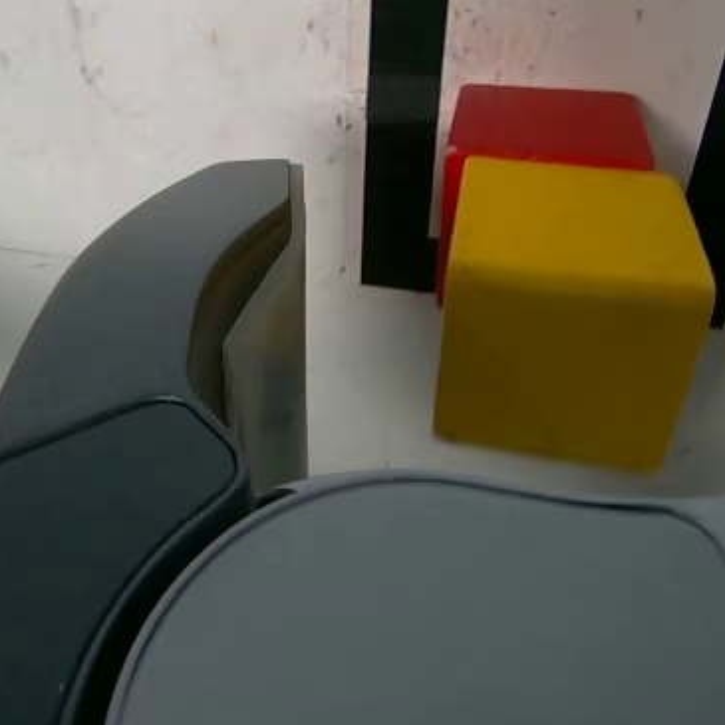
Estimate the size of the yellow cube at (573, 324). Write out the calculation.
Real size ≈ 5.3 cm
Edge pixels: (552, 454), (599, 168)
Size in the image = √((599 − 552)² + (454 − 168)²) = 290 px
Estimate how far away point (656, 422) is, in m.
0.127
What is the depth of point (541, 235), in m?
0.128
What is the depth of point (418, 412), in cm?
24.2
